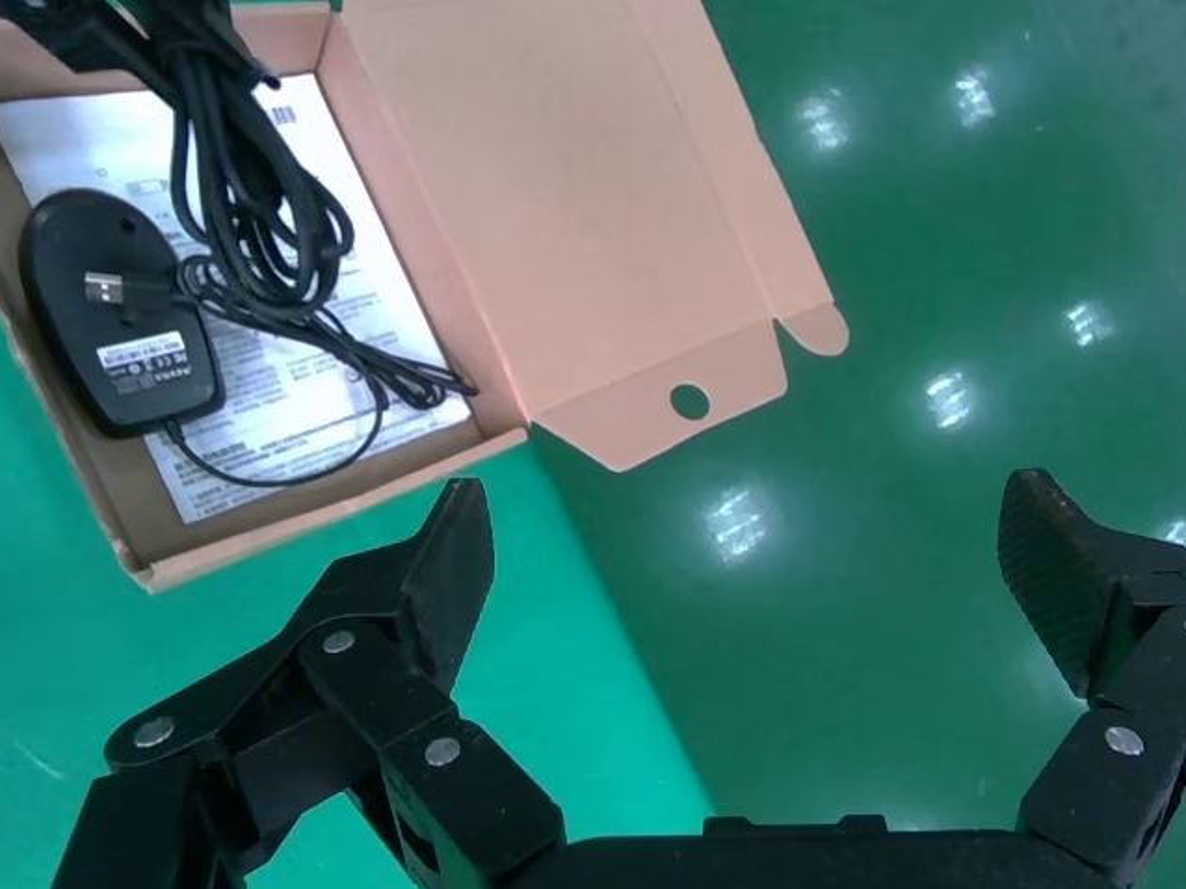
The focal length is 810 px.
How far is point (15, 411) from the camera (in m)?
0.349
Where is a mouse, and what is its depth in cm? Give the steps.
Location: (119, 317)
Opposite edges: (64, 190), (165, 424)
Span in the image = sqrt((165 - 64)**2 + (424 - 190)**2) = 255 px
True span ~ 11.2 cm
Depth = focal length * true span / span in the image = 810 * 11.2 / 255 = 35.6 cm
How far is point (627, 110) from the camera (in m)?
0.471
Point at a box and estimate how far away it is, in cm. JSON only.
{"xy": [569, 205], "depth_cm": 44.0}
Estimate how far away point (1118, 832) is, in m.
0.069
